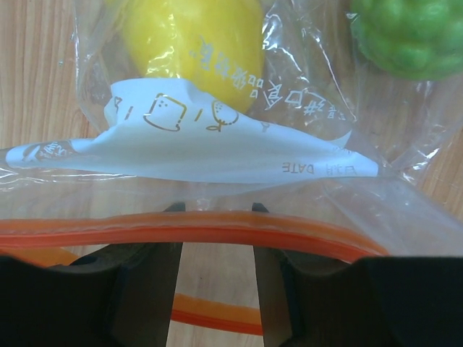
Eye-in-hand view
Is the gripper's aim off the yellow fruit by no more than 3 centimetres?
no
Is the gripper's aim off the green ball by no more than 4.6 centimetres?
no
Side of the white label with respect to the end effector: left or right?
left
